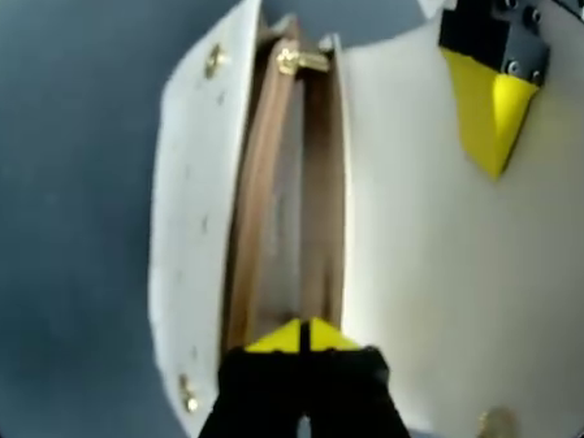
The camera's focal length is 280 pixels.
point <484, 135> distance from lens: 0.072 meters.
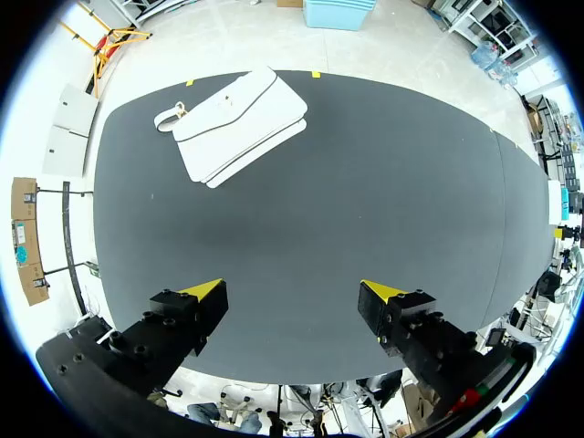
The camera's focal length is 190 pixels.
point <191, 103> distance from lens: 0.313 meters.
